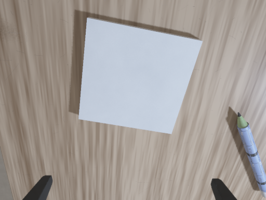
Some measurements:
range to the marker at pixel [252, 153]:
0.243 m
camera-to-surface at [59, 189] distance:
0.290 m
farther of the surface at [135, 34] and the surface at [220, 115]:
The surface at [220, 115]
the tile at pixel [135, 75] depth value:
0.204 m
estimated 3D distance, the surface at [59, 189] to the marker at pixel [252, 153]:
0.256 m
